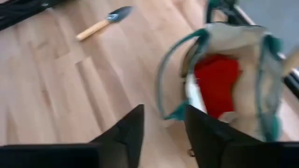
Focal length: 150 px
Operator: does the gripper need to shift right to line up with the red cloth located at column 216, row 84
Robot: Yes.
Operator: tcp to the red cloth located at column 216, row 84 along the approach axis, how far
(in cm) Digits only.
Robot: 16.5
